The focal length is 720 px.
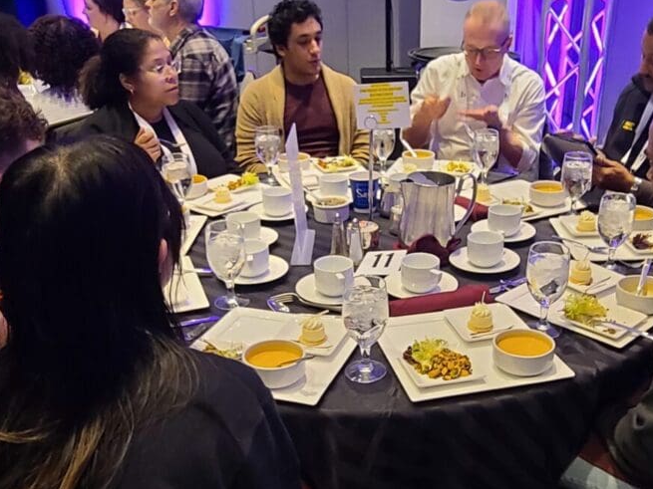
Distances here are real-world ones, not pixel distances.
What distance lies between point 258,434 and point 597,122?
16.8 ft

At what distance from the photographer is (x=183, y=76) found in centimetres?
394

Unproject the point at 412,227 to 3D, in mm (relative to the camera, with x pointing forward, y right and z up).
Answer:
(2110, 255, 45)

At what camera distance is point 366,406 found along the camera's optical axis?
1.44 meters

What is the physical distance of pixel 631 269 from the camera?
6.63 feet

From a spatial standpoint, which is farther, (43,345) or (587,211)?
(587,211)

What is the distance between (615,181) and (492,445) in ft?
4.84

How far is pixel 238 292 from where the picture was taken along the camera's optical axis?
195 centimetres

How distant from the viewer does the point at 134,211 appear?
101 cm

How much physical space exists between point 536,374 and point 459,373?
0.17 metres

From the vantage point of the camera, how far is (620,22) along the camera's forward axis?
5.41m

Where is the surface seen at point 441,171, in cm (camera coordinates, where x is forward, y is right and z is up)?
(273, 44, 27)

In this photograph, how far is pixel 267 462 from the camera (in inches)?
43.5

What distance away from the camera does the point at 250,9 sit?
6.87m

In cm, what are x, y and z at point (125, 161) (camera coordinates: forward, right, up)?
(102, -27, 11)

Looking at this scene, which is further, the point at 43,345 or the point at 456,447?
the point at 456,447

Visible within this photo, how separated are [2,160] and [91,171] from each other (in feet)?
2.48

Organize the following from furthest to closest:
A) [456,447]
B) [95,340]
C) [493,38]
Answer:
[493,38] → [456,447] → [95,340]

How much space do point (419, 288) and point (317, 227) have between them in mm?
600

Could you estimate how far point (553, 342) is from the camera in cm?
160

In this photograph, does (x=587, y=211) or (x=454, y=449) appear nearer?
(x=454, y=449)

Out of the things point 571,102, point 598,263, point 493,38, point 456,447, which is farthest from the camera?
point 571,102

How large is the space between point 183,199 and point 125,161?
1566mm
